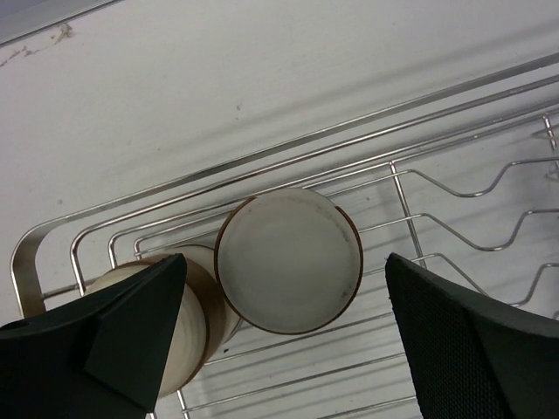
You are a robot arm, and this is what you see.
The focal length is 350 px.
Along the tool axis, the rack seen at [443, 163] sits beyond the tool tip by 11.5 cm.
In the left-right direction, the rack seen at [443, 163] is displaced from the claw by 12.1 cm to the right.
